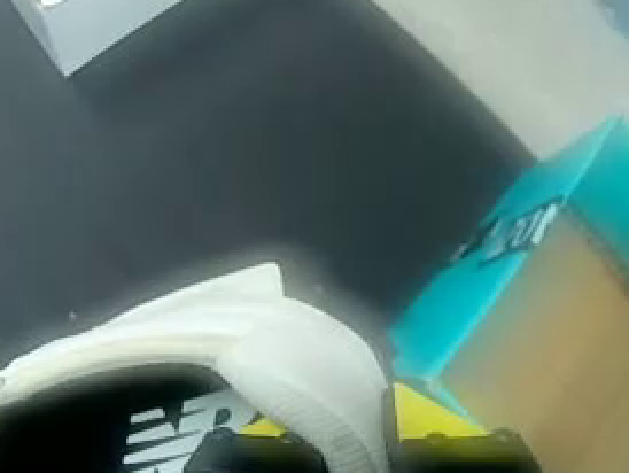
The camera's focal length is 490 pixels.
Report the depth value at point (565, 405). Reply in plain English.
Somewhere near 42.4 centimetres.
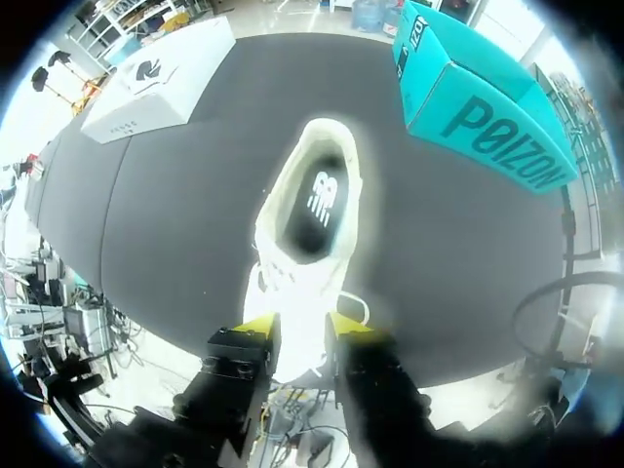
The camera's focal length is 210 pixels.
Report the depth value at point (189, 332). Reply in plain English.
Somewhere near 25.8 centimetres.
